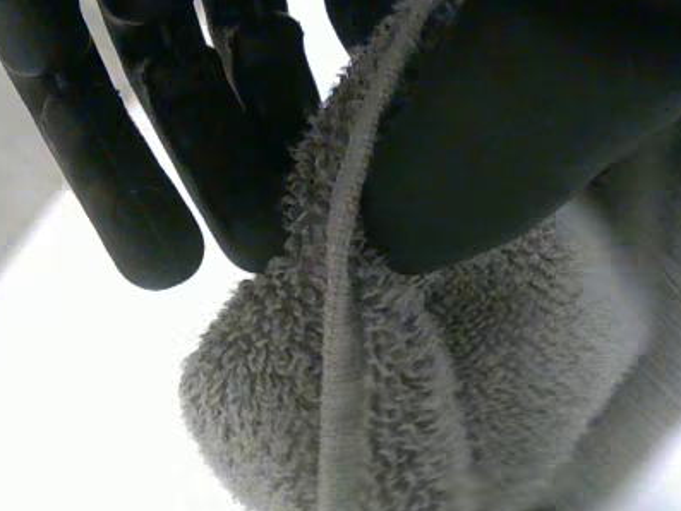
I need to know: is the surface at (x=48, y=328) over 100 centimeters from the camera?
Answer: nope
Tell me the distance from the viewpoint to the surface at (x=62, y=412).
Answer: approximately 48.3 centimeters
Q: distance between the surface at (x=81, y=258) and the surface at (x=62, y=412)?
Answer: approximately 14.9 centimeters
I want to know how far the surface at (x=35, y=462) is from the camera.
Answer: approximately 46.9 centimeters
How far from the camera would you say the surface at (x=81, y=258) is?
Answer: approximately 58.0 centimeters
The surface at (x=35, y=462) is how far from the surface at (x=18, y=290)?
Answer: approximately 19.0 centimeters
Please determine how far apart the surface at (x=21, y=162) and the surface at (x=48, y=328) are.
Answer: approximately 17.9 centimeters
